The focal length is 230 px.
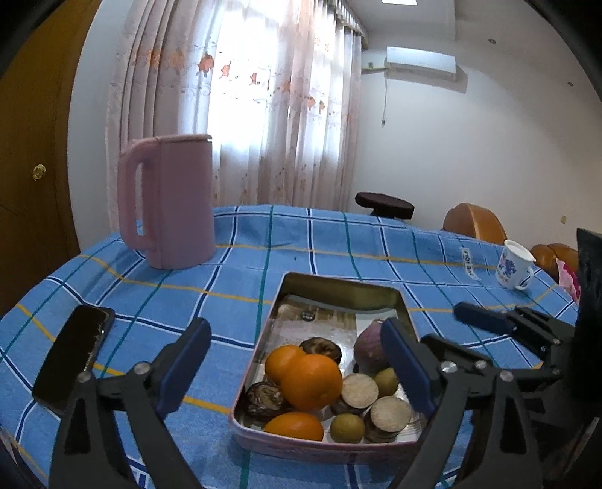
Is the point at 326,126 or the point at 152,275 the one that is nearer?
the point at 152,275

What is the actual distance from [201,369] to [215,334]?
0.048m

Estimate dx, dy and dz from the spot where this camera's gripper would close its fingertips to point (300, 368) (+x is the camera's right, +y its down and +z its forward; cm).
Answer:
(0.5, 4.4, 1.9)

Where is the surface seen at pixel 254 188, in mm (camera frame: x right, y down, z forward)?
(-244, -416, 1337)

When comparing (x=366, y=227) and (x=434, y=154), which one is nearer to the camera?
(x=366, y=227)

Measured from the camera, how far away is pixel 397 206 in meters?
1.939

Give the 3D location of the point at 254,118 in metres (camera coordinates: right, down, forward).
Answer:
(-0.231, -0.803, 1.145)

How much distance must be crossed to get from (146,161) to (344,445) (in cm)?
37.8

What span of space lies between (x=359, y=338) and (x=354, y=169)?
102.14 inches

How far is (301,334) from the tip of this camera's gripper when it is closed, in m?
0.129

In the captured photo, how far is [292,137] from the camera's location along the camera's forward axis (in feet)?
4.711

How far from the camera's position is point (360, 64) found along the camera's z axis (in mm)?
1780

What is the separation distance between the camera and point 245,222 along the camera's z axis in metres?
0.462

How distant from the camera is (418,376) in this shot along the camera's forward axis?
2.69 inches

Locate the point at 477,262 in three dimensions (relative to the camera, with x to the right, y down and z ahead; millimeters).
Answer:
(459, 12, 442)

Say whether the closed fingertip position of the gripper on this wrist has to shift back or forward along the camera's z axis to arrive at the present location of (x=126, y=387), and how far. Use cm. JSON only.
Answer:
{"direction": "back", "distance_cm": 7.7}

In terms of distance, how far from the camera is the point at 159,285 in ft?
0.963

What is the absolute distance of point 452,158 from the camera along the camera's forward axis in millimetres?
1881

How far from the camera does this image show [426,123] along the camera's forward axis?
74.14 inches

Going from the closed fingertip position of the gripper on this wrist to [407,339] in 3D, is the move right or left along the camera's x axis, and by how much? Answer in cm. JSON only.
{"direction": "right", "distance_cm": 5.0}

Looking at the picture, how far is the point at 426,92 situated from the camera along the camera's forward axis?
1722 mm

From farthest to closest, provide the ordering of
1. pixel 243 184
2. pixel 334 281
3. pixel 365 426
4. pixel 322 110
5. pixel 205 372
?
pixel 322 110 > pixel 243 184 > pixel 334 281 > pixel 205 372 > pixel 365 426

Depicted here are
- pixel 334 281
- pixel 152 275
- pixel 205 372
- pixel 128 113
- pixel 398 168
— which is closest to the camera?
pixel 205 372

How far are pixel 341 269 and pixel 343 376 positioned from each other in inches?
8.59

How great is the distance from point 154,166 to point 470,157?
273.5cm

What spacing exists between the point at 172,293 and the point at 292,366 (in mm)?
209
